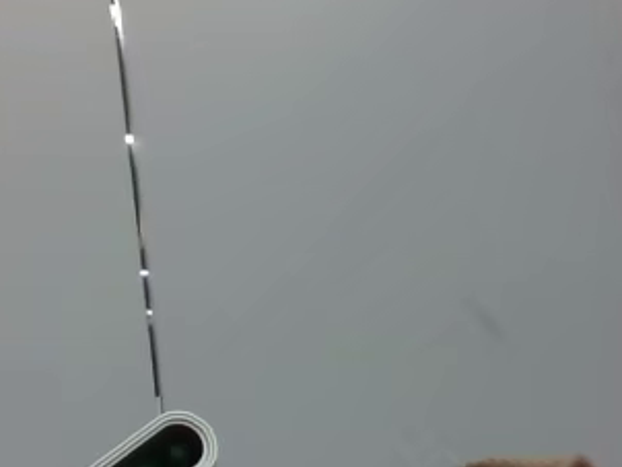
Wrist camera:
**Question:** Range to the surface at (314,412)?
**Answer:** ~84.8cm.

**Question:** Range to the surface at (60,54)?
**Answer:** ~86.8cm.

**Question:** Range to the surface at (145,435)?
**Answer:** ~37.3cm.

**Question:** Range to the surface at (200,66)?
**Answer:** ~88.7cm.

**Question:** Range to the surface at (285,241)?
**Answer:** ~87.1cm.

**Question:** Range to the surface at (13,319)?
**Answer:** ~81.9cm.

